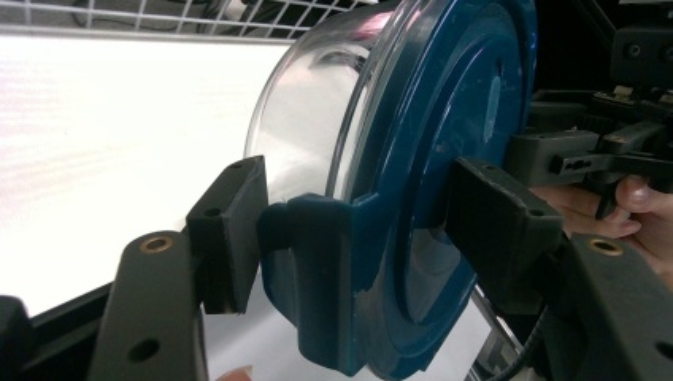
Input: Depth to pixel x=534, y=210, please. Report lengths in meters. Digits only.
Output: 0.075
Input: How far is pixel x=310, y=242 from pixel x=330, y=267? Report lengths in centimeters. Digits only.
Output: 0.8
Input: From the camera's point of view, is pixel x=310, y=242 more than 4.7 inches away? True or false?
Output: false
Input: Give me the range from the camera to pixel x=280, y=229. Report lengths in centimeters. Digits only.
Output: 9.6
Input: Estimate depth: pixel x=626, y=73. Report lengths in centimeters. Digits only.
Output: 19.8
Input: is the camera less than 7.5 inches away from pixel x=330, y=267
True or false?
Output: true
